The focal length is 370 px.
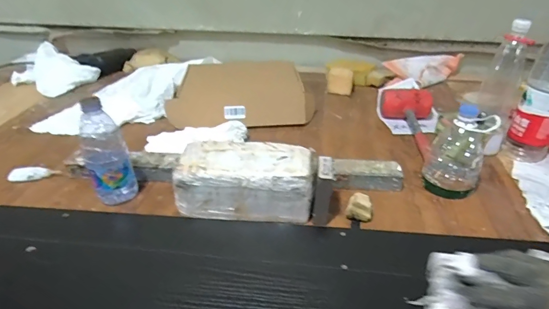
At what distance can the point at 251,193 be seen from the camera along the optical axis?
618mm

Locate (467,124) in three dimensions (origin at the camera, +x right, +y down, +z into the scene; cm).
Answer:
(35.7, -5.4, 67.0)

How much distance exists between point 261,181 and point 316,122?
425 mm

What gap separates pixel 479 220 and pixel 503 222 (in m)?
0.043

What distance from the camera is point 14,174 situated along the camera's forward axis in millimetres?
792

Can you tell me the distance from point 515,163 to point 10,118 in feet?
4.255

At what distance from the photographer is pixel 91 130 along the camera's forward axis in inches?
26.01

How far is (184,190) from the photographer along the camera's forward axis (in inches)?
25.02

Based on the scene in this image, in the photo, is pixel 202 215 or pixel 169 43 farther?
pixel 169 43

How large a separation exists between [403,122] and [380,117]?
0.065m

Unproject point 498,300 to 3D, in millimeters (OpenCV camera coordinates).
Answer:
(205, 133, 324)

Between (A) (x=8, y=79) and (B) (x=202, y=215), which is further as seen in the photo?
(A) (x=8, y=79)

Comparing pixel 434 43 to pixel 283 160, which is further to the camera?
pixel 434 43

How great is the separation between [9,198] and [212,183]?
0.413 metres

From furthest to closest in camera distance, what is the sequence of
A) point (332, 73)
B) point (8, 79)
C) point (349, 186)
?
point (8, 79) > point (332, 73) > point (349, 186)

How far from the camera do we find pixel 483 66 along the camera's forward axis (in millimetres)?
1393

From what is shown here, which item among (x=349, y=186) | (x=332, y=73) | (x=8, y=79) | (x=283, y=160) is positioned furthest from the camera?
(x=8, y=79)

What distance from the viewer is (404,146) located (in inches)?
34.71

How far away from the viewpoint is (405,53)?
53.79 inches

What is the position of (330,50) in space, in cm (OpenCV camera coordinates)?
(21.1, -38.8, 139.9)

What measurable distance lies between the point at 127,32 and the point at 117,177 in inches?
38.64

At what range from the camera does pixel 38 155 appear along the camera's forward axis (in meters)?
0.863

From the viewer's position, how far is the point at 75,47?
1616 mm
